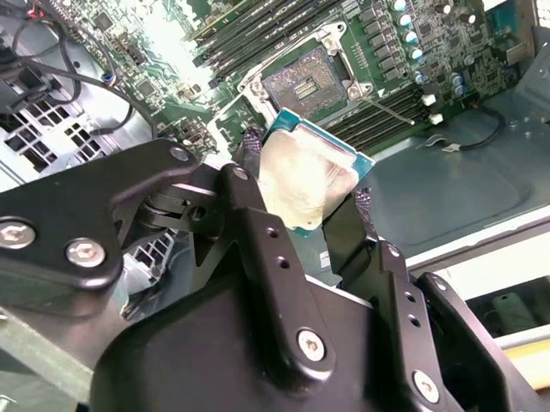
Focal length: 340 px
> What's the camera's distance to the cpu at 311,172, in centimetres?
About 14.1cm.
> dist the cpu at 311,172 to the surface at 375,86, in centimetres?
About 19.3cm.
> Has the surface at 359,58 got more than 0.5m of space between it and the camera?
No.
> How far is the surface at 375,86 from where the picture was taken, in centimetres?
About 29.5cm.
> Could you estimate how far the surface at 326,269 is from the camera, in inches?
About 10.1in.
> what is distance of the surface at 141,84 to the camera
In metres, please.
About 0.301m.
